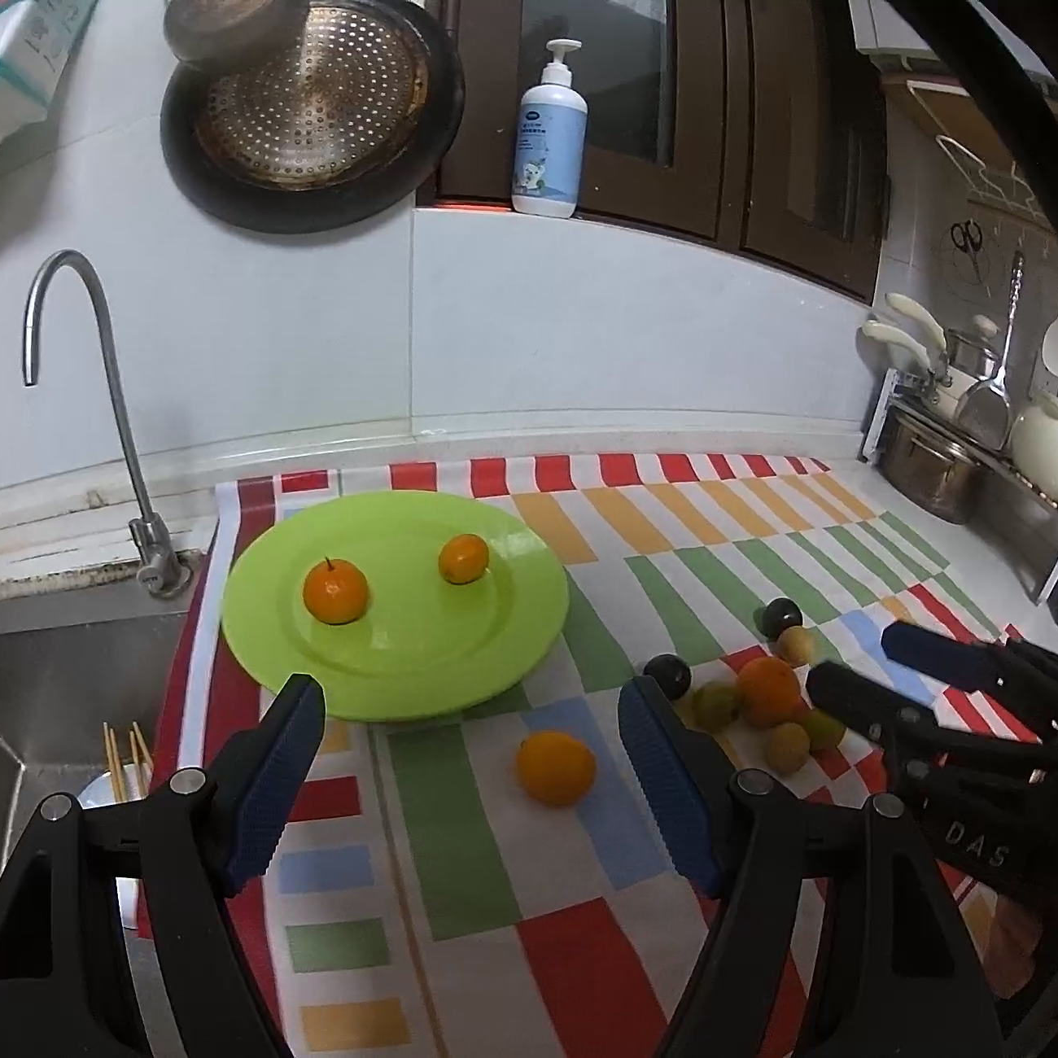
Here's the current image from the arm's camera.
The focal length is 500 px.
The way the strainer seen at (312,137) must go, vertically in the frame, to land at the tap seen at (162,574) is down.
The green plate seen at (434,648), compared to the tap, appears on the right side in the image.
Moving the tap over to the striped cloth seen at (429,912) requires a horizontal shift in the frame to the right.
